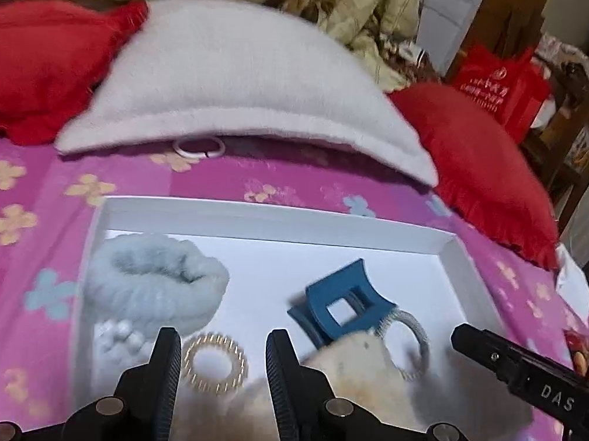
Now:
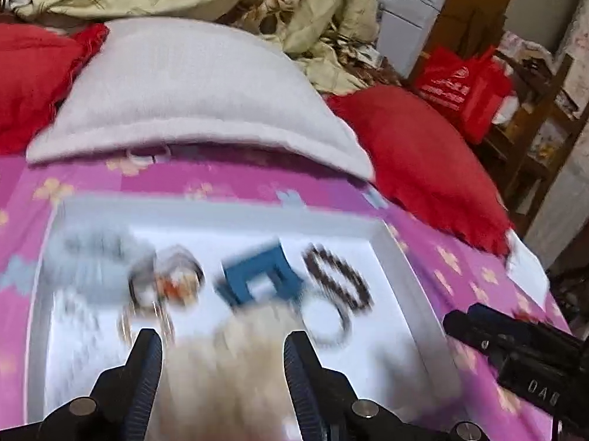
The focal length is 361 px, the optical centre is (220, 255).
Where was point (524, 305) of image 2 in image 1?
[571, 323]
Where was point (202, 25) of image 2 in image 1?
[252, 7]
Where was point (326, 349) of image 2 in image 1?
[405, 379]
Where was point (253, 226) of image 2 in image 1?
[321, 235]
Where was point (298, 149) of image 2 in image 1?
[364, 148]
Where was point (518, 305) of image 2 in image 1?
[566, 323]
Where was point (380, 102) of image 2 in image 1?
[434, 100]
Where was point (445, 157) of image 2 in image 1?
[503, 164]
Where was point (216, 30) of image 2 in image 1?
[268, 12]
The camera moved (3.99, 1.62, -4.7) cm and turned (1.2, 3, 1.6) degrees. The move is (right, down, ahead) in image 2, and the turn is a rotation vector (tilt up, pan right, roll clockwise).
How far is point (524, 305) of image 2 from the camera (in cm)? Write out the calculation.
In image 1: (571, 323)
Lens distortion: too large to triangulate
Depth ≈ 41.2 cm
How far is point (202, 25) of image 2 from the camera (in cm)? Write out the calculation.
In image 1: (252, 7)
Lens distortion: too large to triangulate
Depth ≈ 44.9 cm
